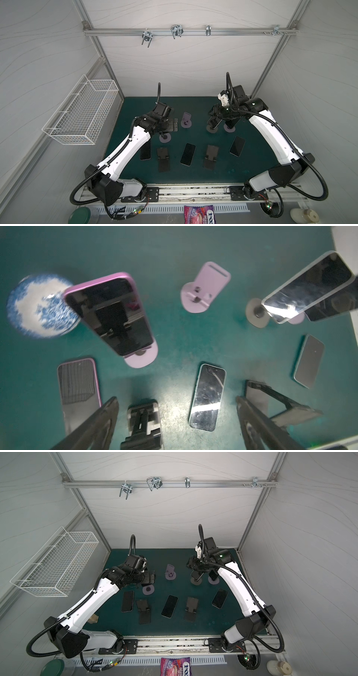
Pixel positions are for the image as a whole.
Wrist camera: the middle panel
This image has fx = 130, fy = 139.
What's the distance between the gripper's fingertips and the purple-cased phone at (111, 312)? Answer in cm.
12.7

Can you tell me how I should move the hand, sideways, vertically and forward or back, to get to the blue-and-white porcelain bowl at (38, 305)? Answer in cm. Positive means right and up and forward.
[-28.6, +2.1, +19.3]

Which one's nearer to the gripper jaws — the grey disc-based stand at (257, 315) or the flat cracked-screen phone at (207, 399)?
flat cracked-screen phone

